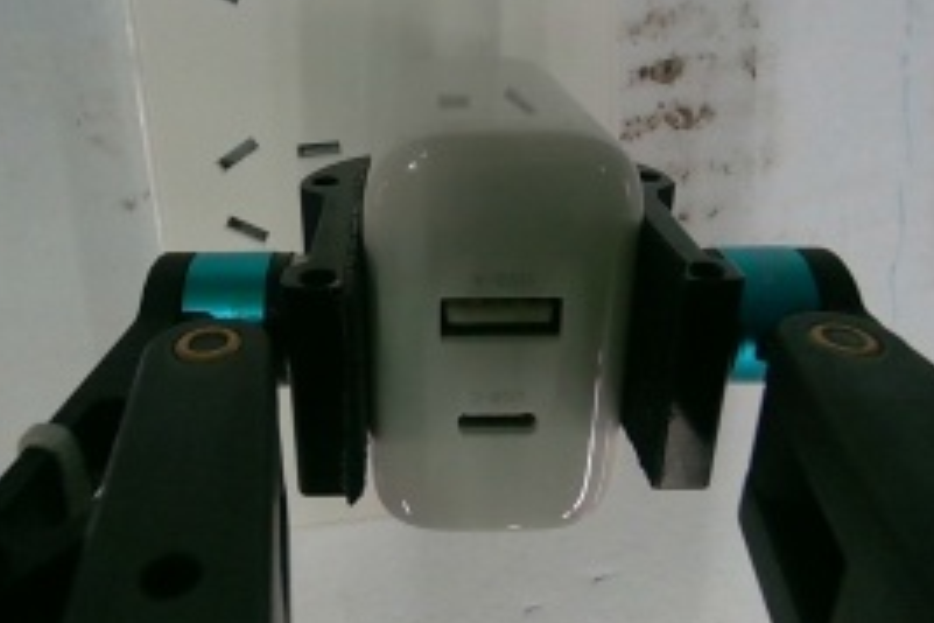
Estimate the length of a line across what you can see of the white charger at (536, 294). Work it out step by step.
Real span: about 3.0 cm
Opposite edges: (372, 294), (627, 294)
Span in pixels = 627 - 372 = 255 px
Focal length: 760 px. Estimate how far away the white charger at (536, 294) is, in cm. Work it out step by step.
Distance = focal length * real span / span in pixels = 760 * 3.0 / 255 = 8.9 cm
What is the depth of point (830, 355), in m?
0.072
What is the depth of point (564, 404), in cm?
9.4
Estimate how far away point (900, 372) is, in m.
0.069
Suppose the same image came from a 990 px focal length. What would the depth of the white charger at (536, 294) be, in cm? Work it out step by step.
Distance = focal length * real span / span in pixels = 990 * 3.0 / 255 = 11.6 cm
